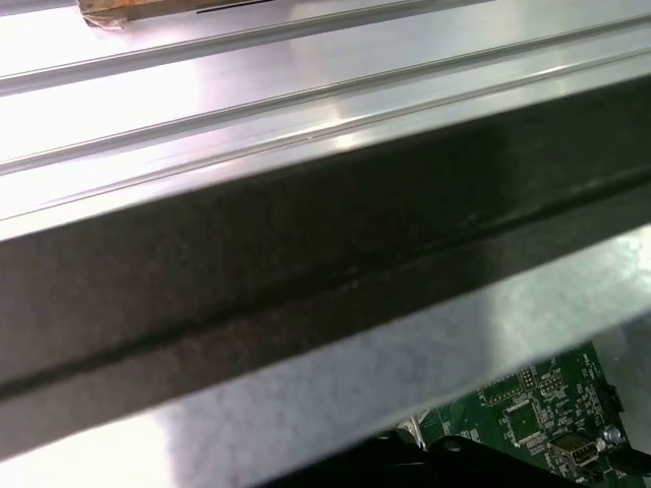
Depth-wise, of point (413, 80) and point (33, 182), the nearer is point (33, 182).
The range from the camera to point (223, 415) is 1.0 inches.
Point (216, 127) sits 7.6 inches from the camera.
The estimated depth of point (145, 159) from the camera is 7.3 inches.
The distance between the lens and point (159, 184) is 7.3 inches.
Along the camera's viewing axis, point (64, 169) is 7.0 inches out.
